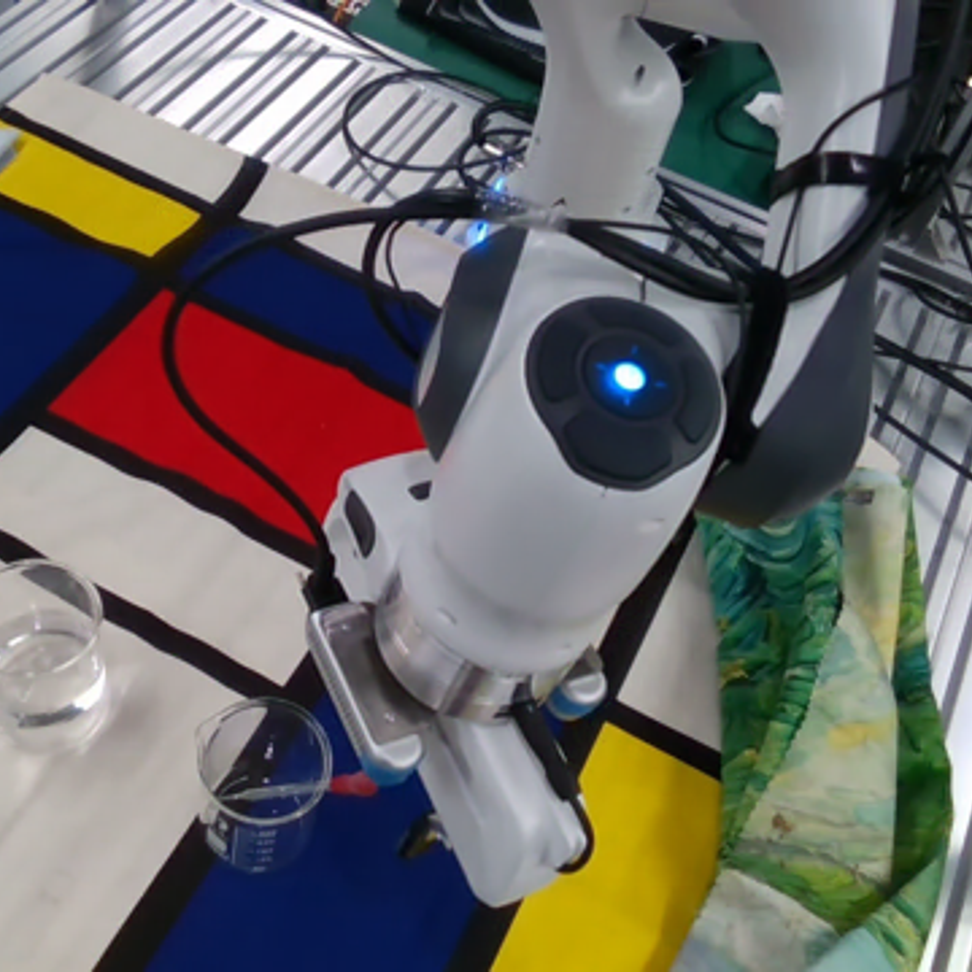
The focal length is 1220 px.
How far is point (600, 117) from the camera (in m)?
0.960
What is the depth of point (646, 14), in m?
0.901
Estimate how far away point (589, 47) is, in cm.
91.8
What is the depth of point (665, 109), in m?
0.967
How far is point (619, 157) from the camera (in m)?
0.987
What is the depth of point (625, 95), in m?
0.947
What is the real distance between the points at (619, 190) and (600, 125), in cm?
6.8
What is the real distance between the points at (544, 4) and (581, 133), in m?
0.109
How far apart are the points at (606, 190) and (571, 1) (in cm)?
16.9
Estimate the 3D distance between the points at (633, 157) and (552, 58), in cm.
10.4
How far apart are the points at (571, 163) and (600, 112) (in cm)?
5.6
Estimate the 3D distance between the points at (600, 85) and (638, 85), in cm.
3.4
